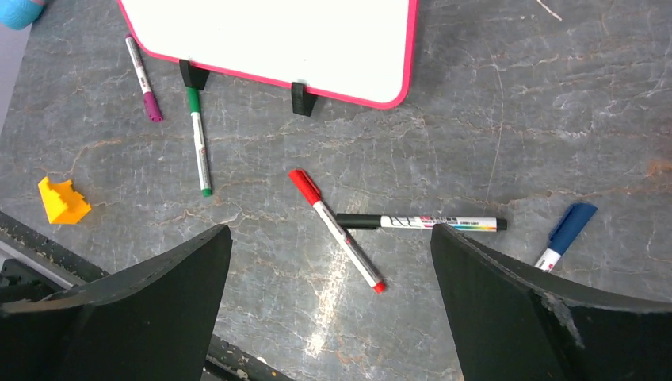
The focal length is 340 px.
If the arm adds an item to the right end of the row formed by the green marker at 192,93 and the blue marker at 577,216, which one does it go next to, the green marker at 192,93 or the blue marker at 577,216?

The blue marker

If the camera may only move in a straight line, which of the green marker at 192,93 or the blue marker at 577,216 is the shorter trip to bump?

The blue marker

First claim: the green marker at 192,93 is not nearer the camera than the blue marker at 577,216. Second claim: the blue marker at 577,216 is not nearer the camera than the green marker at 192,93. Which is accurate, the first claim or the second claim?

The first claim

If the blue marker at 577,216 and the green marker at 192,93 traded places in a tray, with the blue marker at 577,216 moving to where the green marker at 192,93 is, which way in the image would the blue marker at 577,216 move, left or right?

Left

